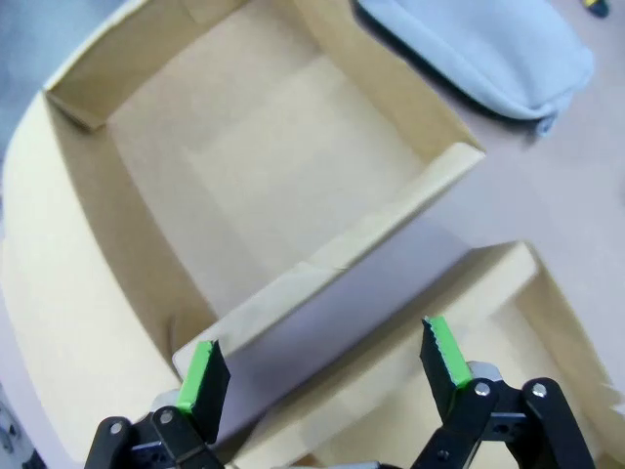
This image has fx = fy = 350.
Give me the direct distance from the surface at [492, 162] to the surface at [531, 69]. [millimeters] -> 85 mm
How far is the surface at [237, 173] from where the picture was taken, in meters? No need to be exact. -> 0.25 m
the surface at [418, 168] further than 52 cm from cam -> nope
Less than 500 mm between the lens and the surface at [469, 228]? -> yep
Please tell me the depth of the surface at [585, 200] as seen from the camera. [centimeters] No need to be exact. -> 22 cm
